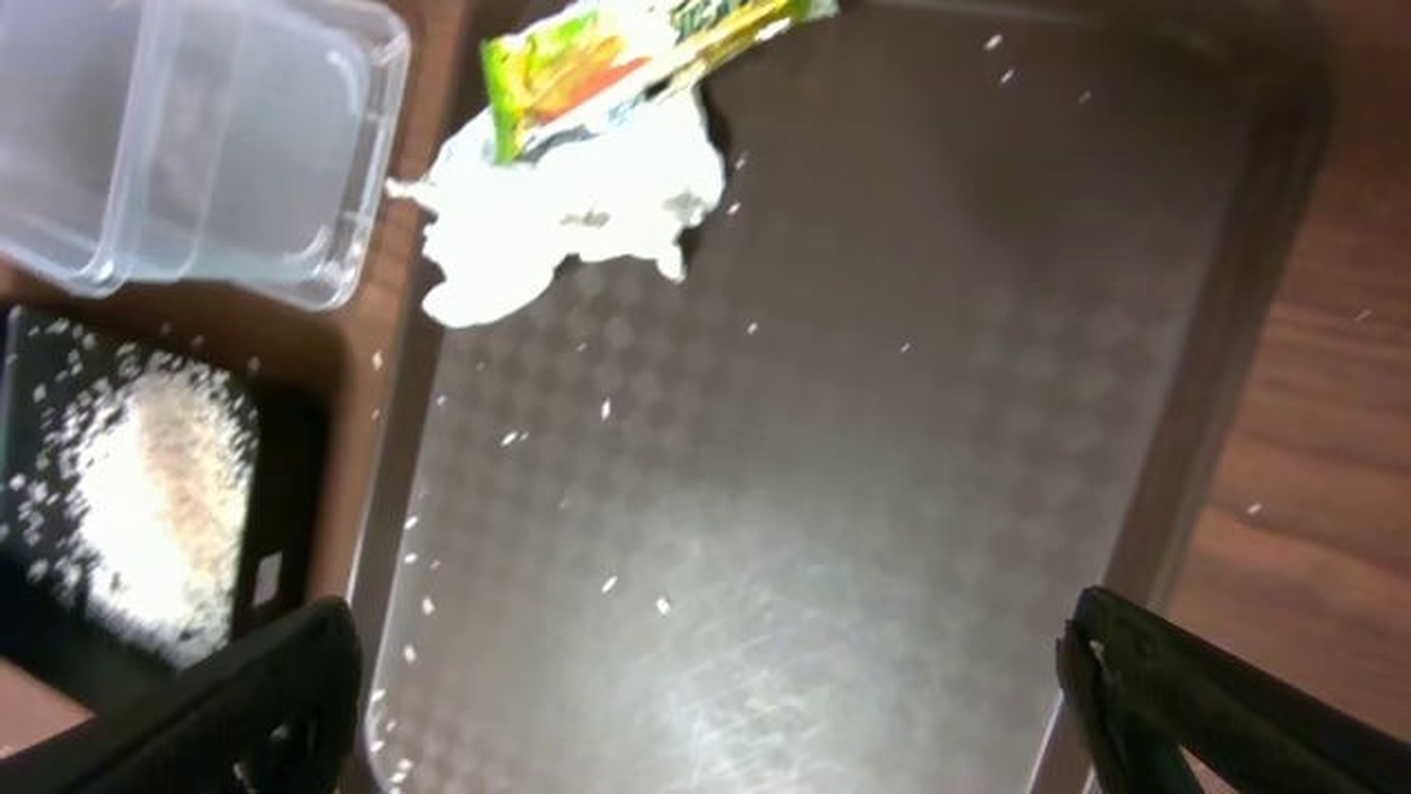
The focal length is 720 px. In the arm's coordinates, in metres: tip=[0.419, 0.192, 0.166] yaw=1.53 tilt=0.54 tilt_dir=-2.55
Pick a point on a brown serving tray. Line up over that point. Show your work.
Brown serving tray: at (898, 448)
Where the gripper would land: (863, 493)
Error right in the image: about 0.012 m
Error up in the image: about 0.017 m
Image right, in the arm's axes = (cos(yaw), sin(yaw)) = (cos(1.53), sin(1.53)) = (0.041, 0.999)
Image up, in the arm's axes = (-sin(yaw), cos(yaw)) = (-0.999, 0.041)
Move = error right * image right + error up * image up = 0.012 * (0.041, 0.999) + 0.017 * (-0.999, 0.041) = (-0.016, 0.013) m
Goal = tip + move = (0.419, 0.192) + (-0.016, 0.013) = (0.403, 0.205) m
Distance to move = sqrt((-0.016)^2 + 0.013^2) = 0.021 m
Lined up already (within 0.02 m)? 0.021 >= 0.02, so no
